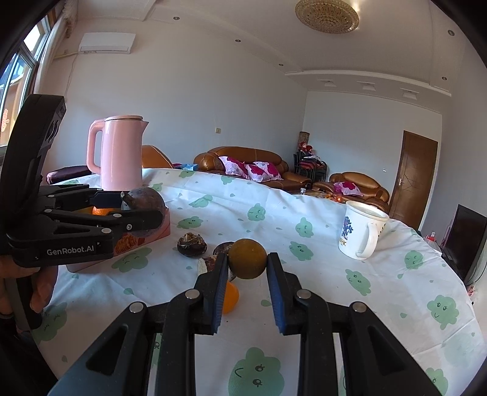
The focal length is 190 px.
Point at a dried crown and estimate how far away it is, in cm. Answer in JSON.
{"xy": [192, 244], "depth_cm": 25.4}
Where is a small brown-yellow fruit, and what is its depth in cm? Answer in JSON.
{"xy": [247, 259], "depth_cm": 11.2}
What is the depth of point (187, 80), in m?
2.241
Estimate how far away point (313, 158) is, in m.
3.967
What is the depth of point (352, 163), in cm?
364.2
